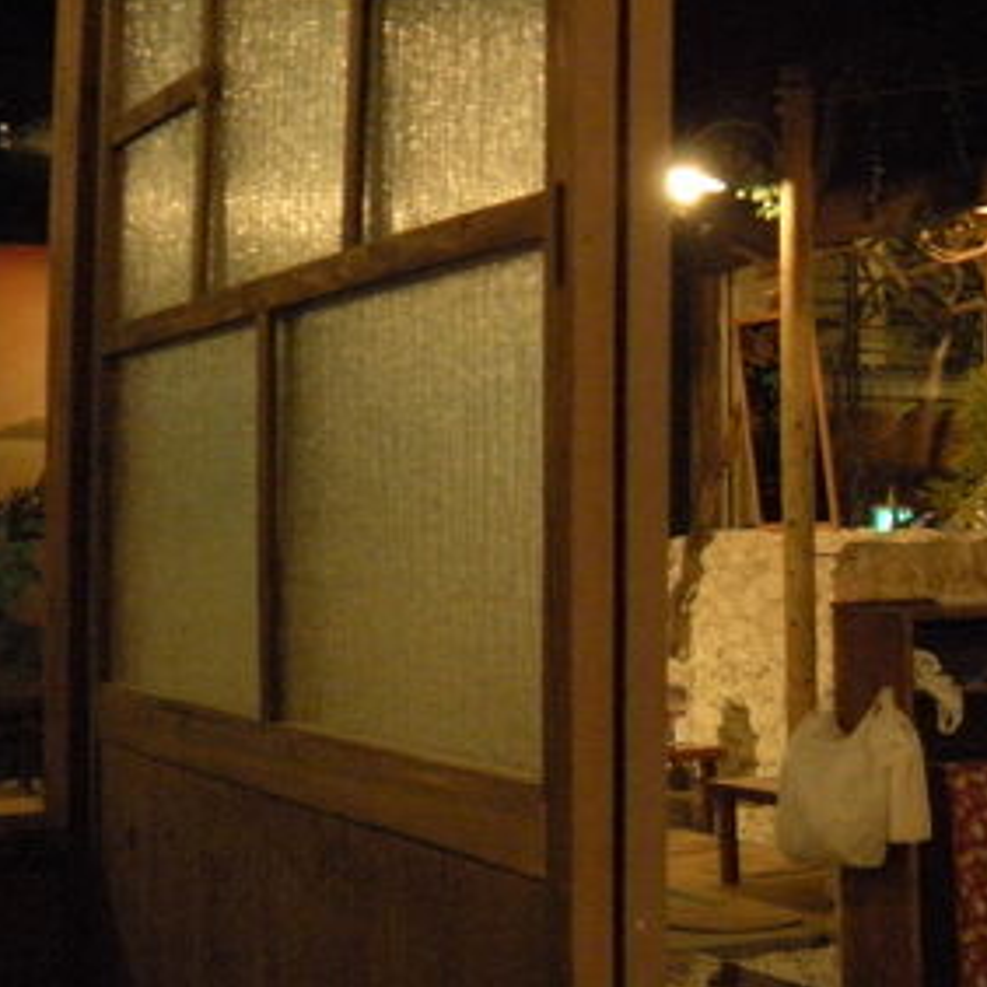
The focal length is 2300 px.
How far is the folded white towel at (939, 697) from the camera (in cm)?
530.0
